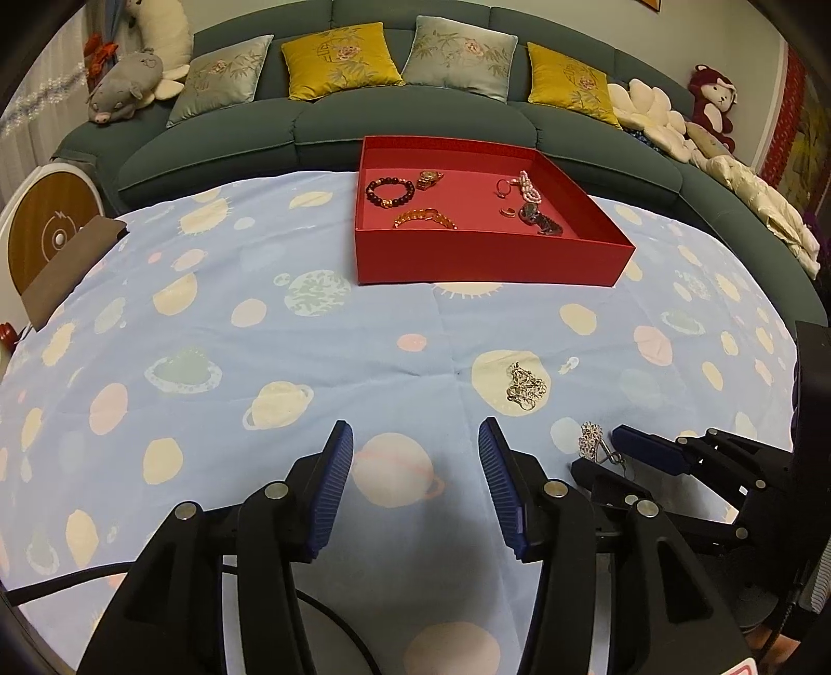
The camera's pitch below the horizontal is 51°.
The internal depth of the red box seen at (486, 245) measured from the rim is 4.8 cm.
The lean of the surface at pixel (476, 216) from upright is 89°.
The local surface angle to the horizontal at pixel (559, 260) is 89°.
